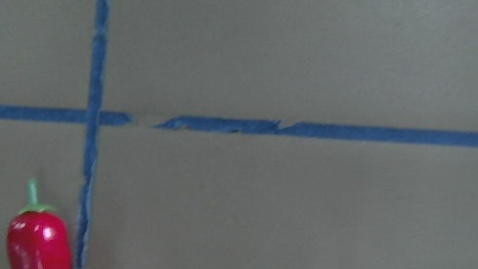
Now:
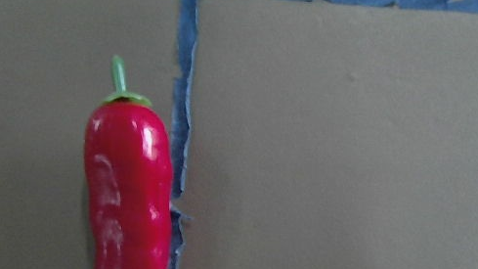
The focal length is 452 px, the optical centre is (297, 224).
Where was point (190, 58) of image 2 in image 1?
[91, 171]
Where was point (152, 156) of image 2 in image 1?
[48, 250]
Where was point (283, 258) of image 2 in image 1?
out of view
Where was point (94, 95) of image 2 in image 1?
[27, 197]
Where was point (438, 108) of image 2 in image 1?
[267, 208]
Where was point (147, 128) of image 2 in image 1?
[44, 232]
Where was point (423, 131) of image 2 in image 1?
[255, 225]
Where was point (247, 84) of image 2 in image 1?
[130, 190]
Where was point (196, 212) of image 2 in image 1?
out of view
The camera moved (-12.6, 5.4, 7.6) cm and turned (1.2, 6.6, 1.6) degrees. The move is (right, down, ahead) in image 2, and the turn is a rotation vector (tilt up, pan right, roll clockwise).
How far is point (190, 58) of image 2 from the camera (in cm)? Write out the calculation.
Match in image 1: (91, 171)
Lens distortion: small
With the camera's turn undone = (91, 171) rotated by (-1.2, -6.6, -1.6) degrees = (23, 184)
Parallax in x = 23 − 190 = -167 px
Pixels from centre = 23 − 297 = -274 px
Depth = (focal length × move right − pixels from centre × move ahead) / parallax = (452 × (-12.6) − (-274) × 7.6) / (-167) = (-5695.2 − (-2082.4)) / (-167) = -3612.8 / (-167) = 21.6 cm
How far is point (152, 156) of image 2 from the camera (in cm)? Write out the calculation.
Match in image 1: (48, 250)
Lens distortion: small
With the camera's turn undone = (48, 250) rotated by (-1.2, -6.6, -1.6) degrees = (-24, 270)
Parallax in x = -24 − 152 = -176 px
Pixels from centre = -24 − 297 = -321 px
Depth = (focal length × move right − pixels from centre × move ahead) / parallax = (452 × (-12.6) − (-321) × 7.6) / (-176) = (-5695.2 − (-2439.6)) / (-176) = -3255.6 / (-176) = 18.5 cm
